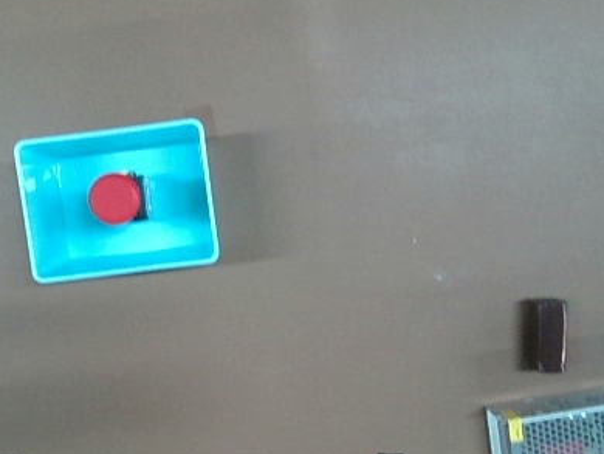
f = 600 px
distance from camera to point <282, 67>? 51.7 centimeters
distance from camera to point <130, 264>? 46.2 centimeters
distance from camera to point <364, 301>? 53.5 centimeters
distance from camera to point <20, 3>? 49.2 centimeters
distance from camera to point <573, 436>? 52.2 centimeters
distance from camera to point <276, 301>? 52.8 centimeters
